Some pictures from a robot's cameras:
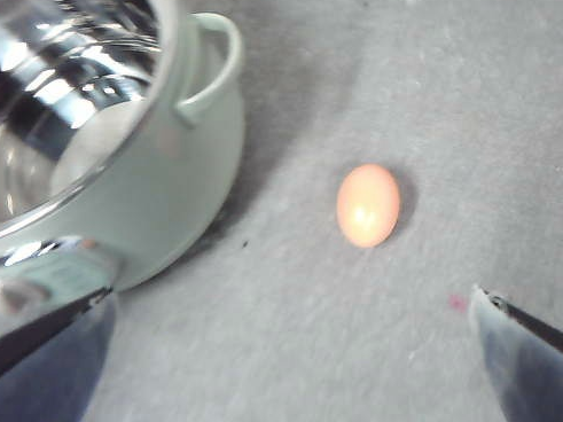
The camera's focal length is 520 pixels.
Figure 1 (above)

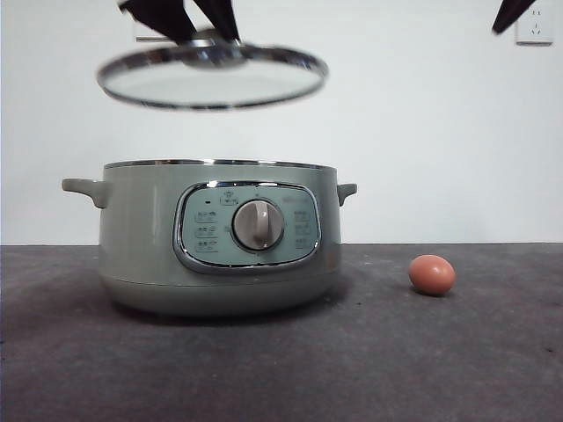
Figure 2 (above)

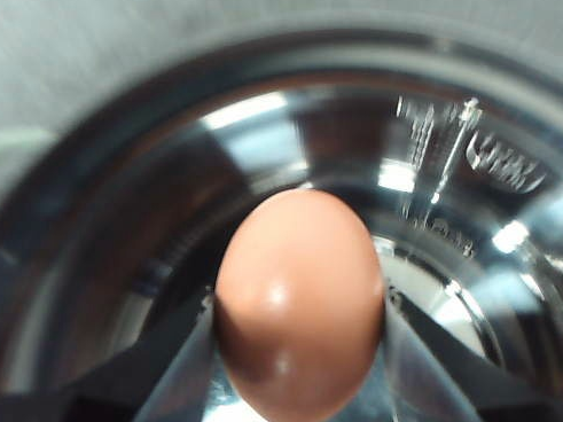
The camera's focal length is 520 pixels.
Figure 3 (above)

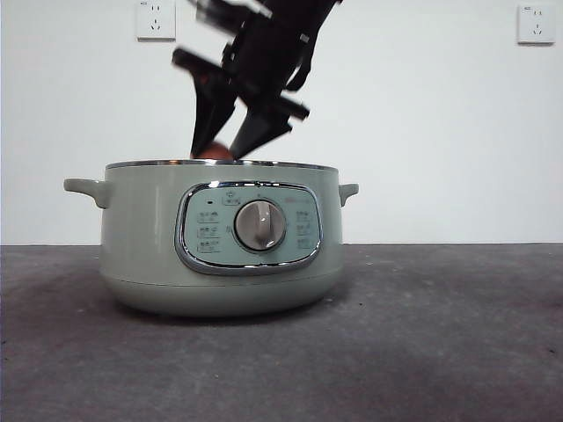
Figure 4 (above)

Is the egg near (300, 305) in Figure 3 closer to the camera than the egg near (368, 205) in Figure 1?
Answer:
Yes.
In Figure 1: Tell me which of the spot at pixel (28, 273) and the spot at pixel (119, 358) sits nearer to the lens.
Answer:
The spot at pixel (28, 273).
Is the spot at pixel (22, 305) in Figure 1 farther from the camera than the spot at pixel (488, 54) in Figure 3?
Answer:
Yes.
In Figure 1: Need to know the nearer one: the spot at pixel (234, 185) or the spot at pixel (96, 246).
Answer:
The spot at pixel (96, 246).
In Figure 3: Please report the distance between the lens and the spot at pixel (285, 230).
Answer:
4.7 inches.
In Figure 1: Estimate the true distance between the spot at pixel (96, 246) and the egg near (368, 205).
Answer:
6.7 inches.
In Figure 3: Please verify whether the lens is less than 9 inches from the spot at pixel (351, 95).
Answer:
Yes.
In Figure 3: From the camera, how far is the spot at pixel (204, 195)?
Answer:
8.4 inches.
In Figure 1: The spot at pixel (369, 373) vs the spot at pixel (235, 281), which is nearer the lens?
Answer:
The spot at pixel (369, 373).
